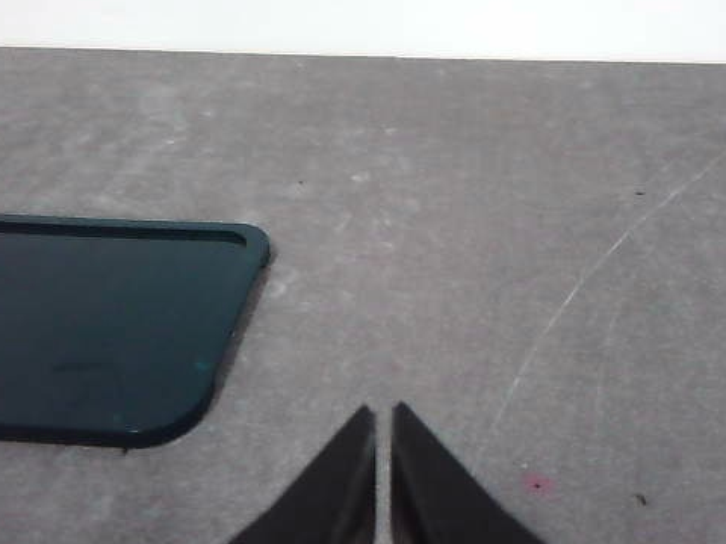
Query: Tell me the distance between the camera and the point at (527,472). (in millimetres)
Result: 255 millimeters
Query: How far does the flat dark tray at pixel (52,328) sit from the point at (527,472), in millimetres?
Result: 224 millimeters
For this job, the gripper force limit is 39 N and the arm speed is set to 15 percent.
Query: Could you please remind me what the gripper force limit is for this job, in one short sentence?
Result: The gripper force limit is 39 N.
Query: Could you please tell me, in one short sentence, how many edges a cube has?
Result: A cube has twelve edges.
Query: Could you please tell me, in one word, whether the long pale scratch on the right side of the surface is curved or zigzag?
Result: Curved
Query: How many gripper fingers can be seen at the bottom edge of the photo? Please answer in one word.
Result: Two
Query: Depth-wise, which is further back, the point at (167,225) or the flat dark tray at pixel (52,328)?
Result: The point at (167,225)
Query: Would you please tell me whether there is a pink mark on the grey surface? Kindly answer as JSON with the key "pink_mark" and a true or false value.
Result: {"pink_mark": true}
Query: Would you say the point at (35,516) or the point at (416,383) is farther from the camera?
Result: The point at (416,383)
